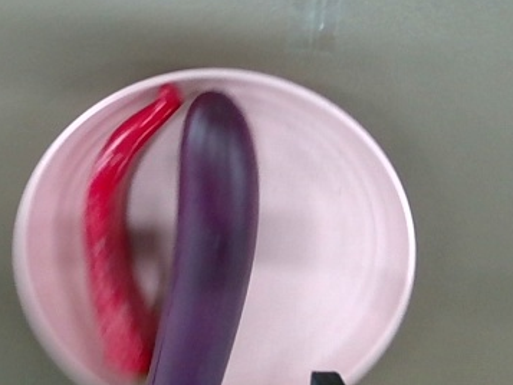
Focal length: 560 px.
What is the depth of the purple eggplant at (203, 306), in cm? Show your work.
Physical size ~ 3.7 cm
Endpoints: (165, 300), (240, 313)
Size in the image = sqrt((240 - 165)**2 + (313 - 300)**2) = 76 px
Depth = focal length * physical size / size in the image = 560 * 3.7 / 76 = 27.3 cm
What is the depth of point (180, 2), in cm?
26.4
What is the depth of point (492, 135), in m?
0.276
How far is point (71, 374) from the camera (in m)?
0.332
